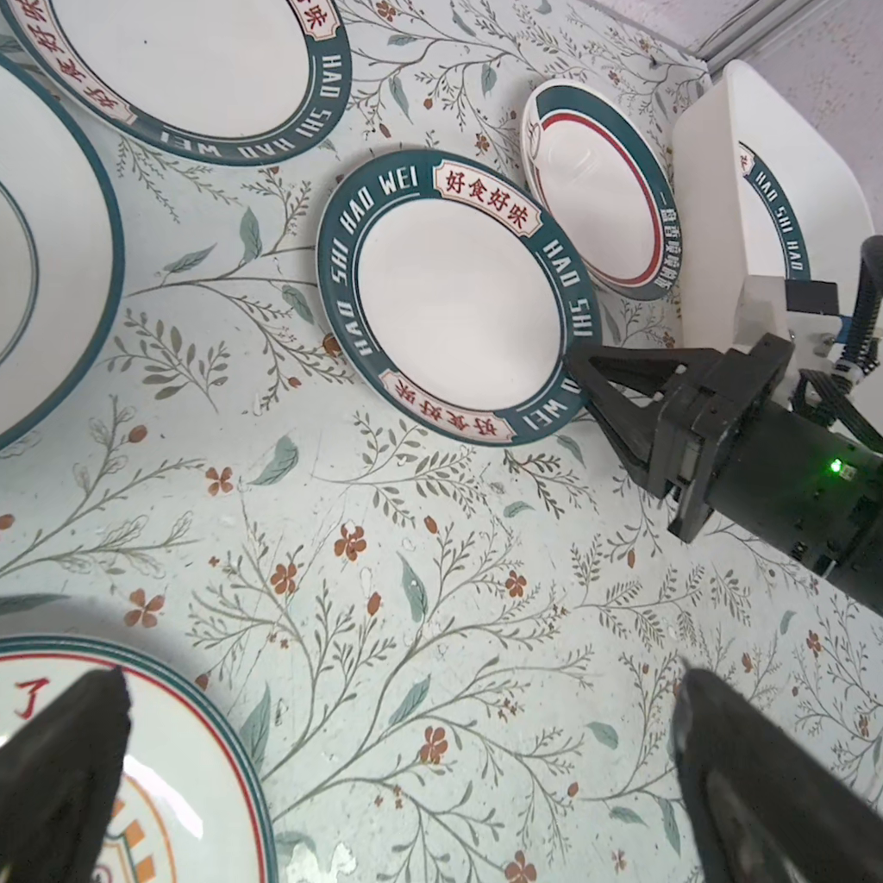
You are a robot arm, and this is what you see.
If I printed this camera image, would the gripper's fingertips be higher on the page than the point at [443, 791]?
Yes.
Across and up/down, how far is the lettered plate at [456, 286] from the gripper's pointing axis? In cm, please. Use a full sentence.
The gripper should go 3.0 cm to the right and 2.9 cm down.
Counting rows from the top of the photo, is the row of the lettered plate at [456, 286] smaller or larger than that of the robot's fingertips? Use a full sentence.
The row number is smaller for the lettered plate at [456, 286].
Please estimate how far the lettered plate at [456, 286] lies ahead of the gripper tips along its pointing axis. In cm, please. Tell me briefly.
The lettered plate at [456, 286] is 27.5 cm ahead.
